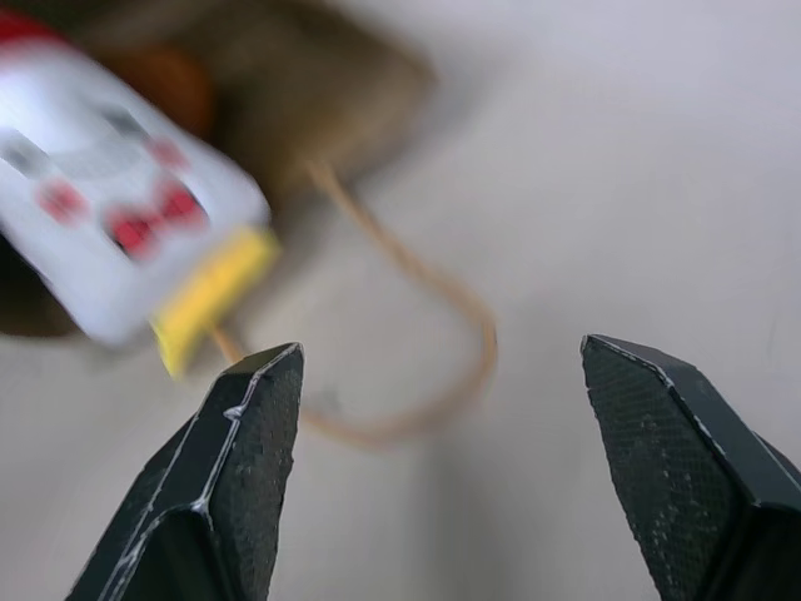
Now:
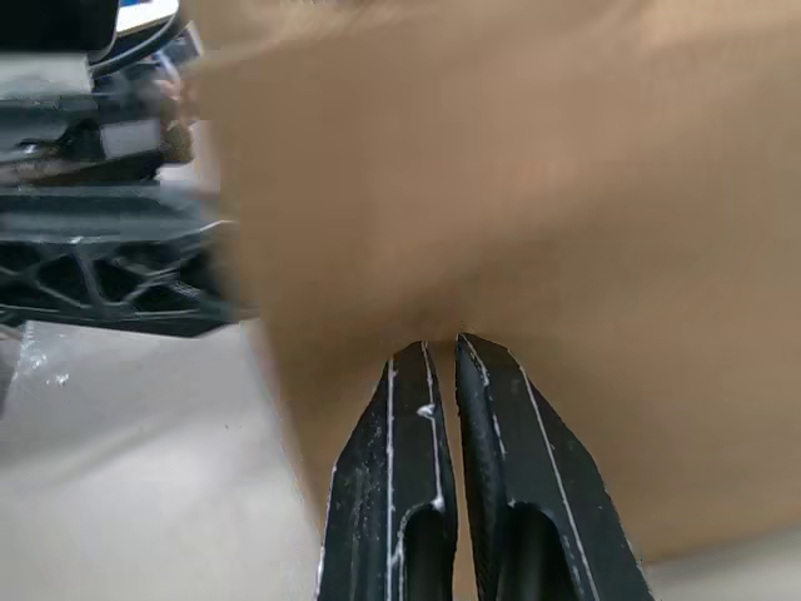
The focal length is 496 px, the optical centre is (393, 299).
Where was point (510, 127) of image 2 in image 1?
out of view
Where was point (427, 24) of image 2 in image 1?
out of view
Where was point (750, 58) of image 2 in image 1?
out of view
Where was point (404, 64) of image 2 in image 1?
out of view
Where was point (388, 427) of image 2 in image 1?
on the gripper
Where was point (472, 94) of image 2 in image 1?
out of view
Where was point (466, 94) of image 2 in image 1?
out of view
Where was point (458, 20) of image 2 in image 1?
out of view
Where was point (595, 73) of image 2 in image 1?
out of view
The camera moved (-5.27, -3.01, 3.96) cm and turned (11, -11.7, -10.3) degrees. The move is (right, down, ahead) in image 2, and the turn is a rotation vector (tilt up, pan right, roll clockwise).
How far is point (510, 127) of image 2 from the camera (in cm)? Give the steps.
In image 1: out of view, so can't triangulate
Estimated depth ≈ 7.8 cm
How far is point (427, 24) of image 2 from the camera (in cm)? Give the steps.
In image 1: out of view, so can't triangulate
Estimated depth ≈ 7.3 cm
